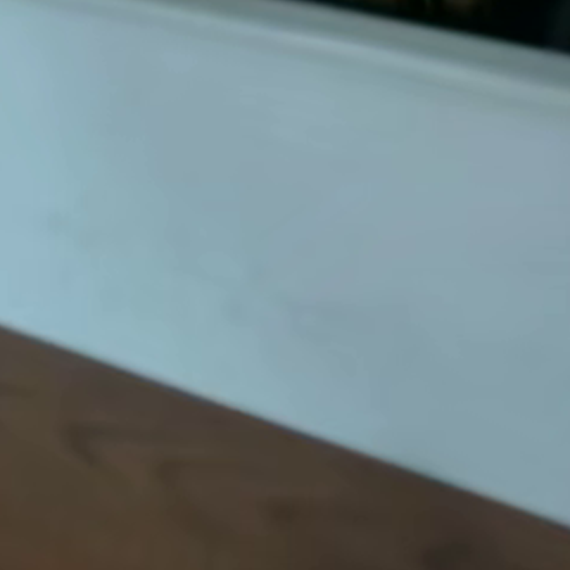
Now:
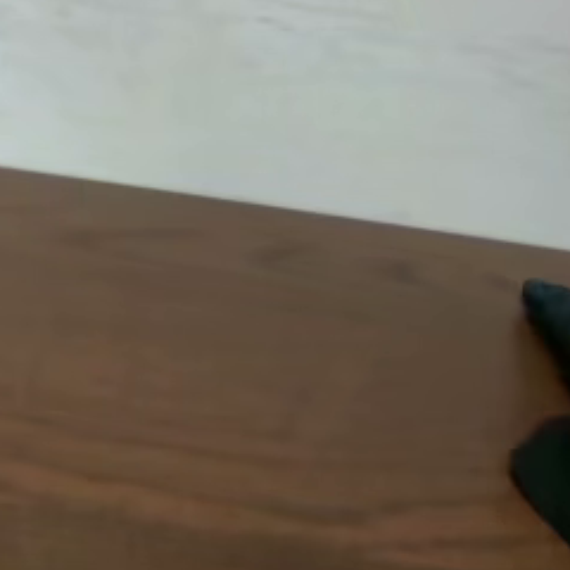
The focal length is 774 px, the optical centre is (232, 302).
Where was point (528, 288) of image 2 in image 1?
out of view
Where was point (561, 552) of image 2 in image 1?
out of view
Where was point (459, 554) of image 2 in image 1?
out of view
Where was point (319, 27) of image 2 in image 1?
[509, 375]
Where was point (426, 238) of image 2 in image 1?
out of view
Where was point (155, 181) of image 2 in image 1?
[352, 449]
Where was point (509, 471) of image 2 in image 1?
out of view
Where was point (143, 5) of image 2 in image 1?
[359, 331]
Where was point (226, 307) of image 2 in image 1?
out of view
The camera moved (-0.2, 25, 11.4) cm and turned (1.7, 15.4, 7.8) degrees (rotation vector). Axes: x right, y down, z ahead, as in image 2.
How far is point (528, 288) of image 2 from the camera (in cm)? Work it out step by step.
Same point in image 1: out of view, so can't triangulate
Depth by eye ≈ 49.8 cm
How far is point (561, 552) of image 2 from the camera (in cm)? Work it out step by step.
Same point in image 1: out of view, so can't triangulate
Depth by eye ≈ 33.3 cm
